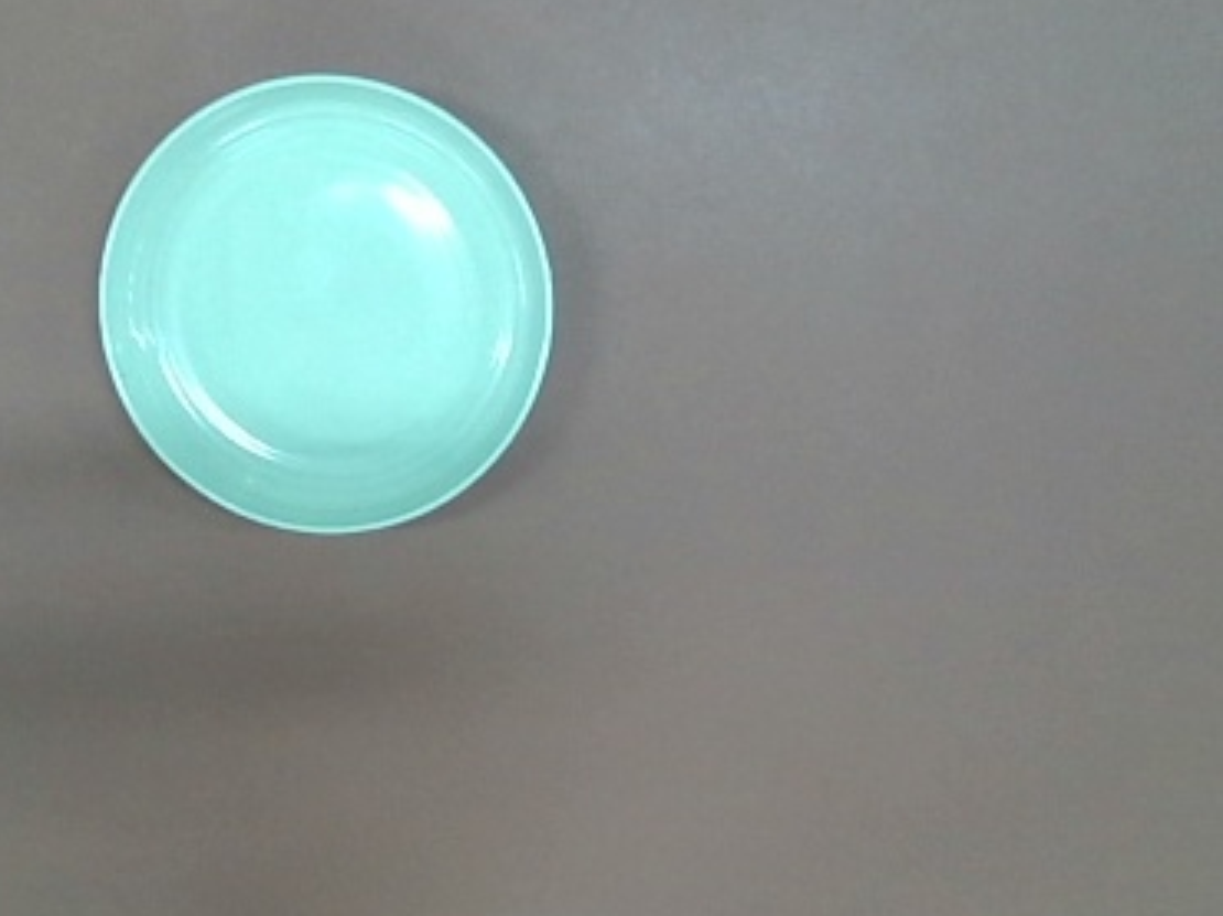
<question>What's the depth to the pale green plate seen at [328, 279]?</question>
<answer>0.577 metres</answer>
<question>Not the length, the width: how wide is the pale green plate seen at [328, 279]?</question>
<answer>0.196 metres</answer>
